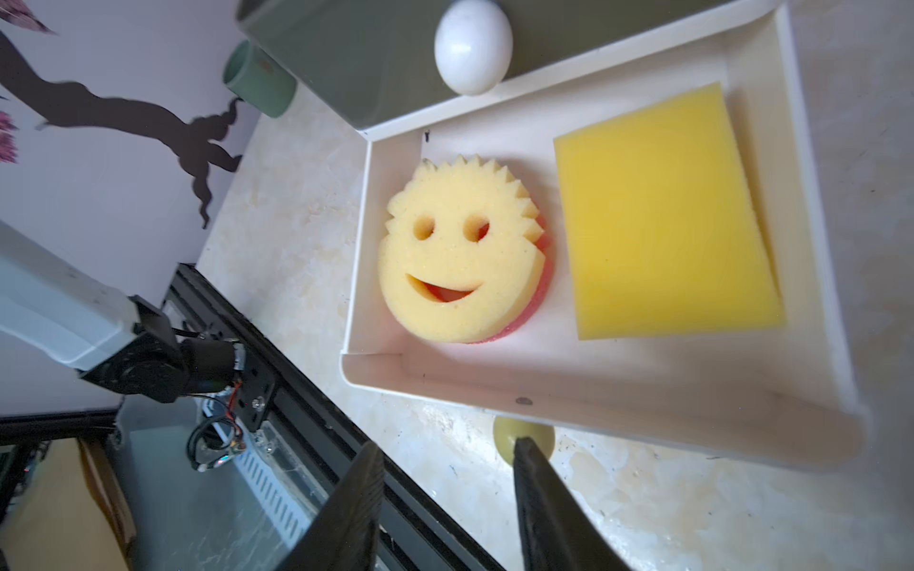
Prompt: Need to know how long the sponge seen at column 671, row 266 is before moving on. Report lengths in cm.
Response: ~9.7 cm

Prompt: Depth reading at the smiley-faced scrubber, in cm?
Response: ~17.3 cm

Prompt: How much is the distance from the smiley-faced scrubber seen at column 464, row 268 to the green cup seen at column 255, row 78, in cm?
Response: ~54.0 cm

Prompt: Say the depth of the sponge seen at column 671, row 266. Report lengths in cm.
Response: ~13.4 cm

